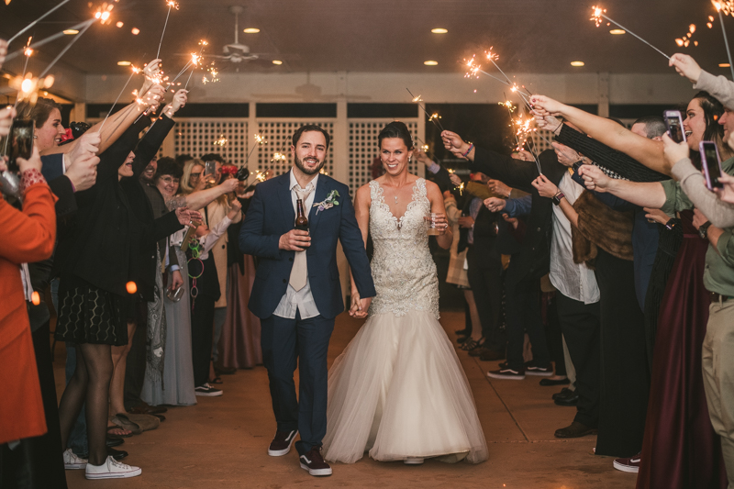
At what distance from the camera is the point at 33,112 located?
2.80 metres

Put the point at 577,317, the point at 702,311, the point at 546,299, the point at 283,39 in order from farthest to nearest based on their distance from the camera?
the point at 283,39 > the point at 546,299 > the point at 577,317 > the point at 702,311

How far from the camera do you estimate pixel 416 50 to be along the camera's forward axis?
859 cm

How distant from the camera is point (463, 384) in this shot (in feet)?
11.7

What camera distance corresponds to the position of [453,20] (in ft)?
23.4

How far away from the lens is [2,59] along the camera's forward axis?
179 centimetres

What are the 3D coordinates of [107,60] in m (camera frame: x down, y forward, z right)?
(-2.51, 9.13, -3.52)

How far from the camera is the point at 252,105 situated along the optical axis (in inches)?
404

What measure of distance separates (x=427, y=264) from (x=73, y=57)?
23.6 feet

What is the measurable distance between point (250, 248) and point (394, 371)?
98 cm

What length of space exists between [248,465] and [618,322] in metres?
2.04

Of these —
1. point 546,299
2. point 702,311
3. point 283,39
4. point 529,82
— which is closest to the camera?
point 702,311

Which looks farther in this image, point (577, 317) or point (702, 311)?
point (577, 317)

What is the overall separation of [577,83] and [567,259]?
21.9ft

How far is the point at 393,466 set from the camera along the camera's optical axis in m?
3.37

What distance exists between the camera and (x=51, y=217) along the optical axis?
6.39 ft

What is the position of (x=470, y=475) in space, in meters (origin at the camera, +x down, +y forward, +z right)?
(1.12, 3.26, 0.50)

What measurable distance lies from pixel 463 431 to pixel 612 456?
826mm

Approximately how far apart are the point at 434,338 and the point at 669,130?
1.72 meters

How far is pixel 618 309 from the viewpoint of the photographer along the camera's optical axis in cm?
347

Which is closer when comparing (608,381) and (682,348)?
(682,348)

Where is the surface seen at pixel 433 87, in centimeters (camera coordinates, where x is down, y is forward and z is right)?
(-236, 1012, 100)

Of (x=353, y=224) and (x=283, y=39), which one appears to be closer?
(x=353, y=224)
